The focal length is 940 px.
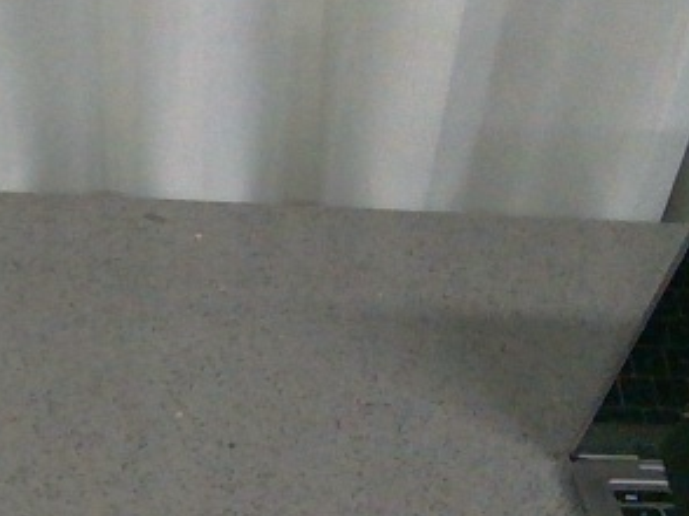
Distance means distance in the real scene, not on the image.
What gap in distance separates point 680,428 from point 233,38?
50.0cm

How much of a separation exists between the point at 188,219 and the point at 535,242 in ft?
0.759

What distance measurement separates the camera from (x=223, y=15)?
22.00 inches

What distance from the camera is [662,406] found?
0.435m

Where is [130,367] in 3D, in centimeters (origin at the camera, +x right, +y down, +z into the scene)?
(-11.2, 5.7, 47.9)

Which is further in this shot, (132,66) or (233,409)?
(132,66)

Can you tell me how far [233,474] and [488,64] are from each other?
1.058 feet

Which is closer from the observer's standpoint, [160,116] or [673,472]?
[673,472]

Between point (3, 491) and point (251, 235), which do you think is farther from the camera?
point (251, 235)

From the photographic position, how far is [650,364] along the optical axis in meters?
0.415

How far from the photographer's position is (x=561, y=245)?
649 millimetres

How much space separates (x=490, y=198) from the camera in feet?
2.241

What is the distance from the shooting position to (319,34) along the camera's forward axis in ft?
1.969

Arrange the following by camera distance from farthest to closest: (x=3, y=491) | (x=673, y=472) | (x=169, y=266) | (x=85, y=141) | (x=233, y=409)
(x=85, y=141) > (x=169, y=266) > (x=233, y=409) > (x=3, y=491) > (x=673, y=472)

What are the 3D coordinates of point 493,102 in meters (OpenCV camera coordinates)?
(0.096, -0.104, 0.638)

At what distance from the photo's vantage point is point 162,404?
1.504ft

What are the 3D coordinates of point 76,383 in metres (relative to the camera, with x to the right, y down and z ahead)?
(-0.136, 0.064, 0.462)

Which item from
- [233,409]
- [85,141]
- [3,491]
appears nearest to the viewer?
[3,491]

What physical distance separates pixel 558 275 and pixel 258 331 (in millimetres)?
205

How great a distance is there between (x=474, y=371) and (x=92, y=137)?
30.0cm

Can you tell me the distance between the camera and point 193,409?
45.9cm

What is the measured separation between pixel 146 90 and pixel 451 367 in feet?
0.852

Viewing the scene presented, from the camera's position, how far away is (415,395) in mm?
493
